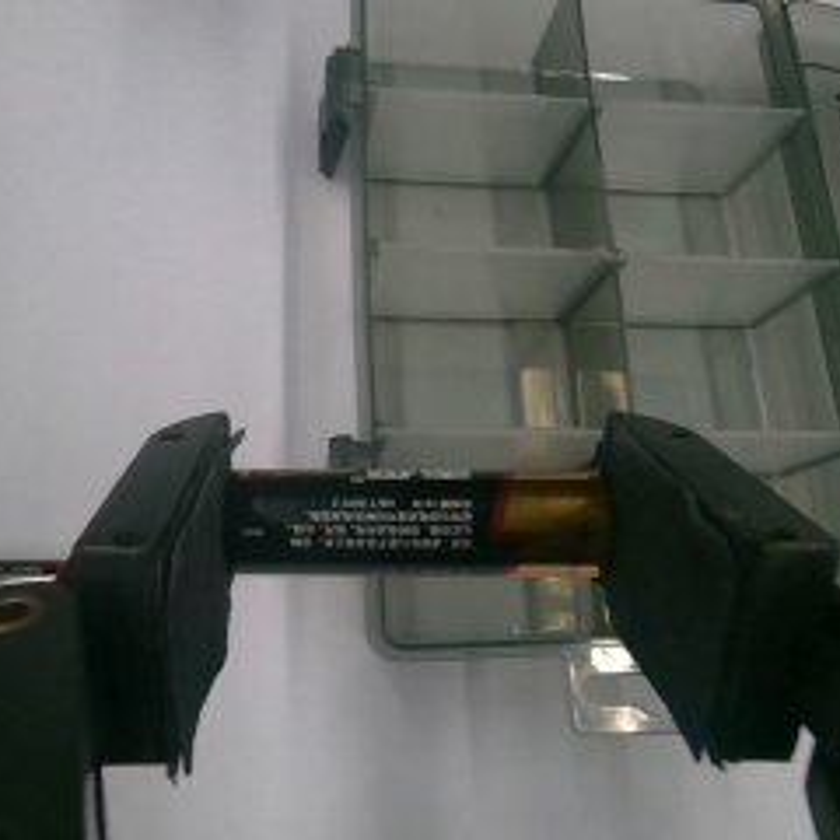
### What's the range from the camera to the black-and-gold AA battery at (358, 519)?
8.4cm

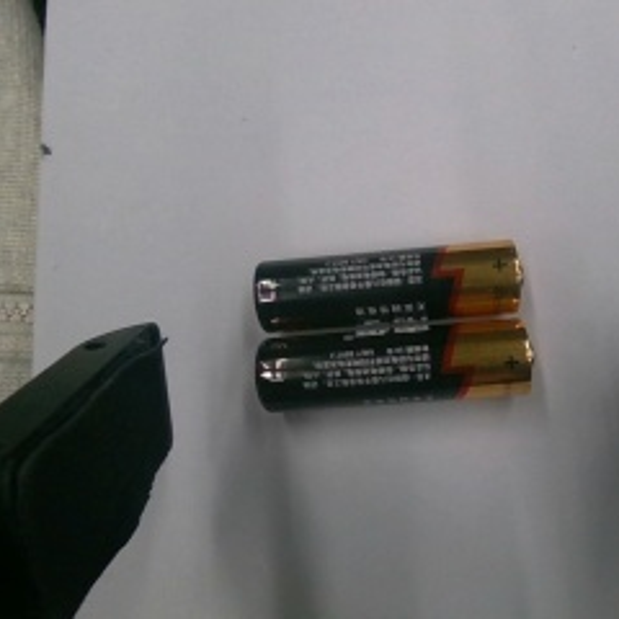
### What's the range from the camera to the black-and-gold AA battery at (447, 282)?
10.1cm

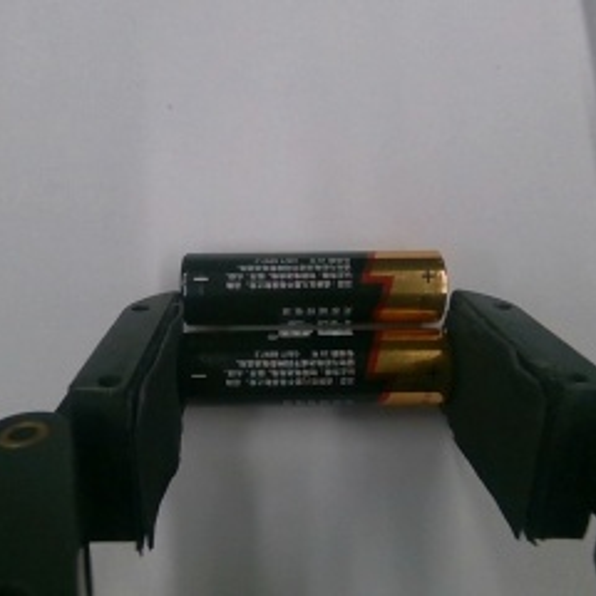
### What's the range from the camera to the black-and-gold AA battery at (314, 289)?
9.2cm

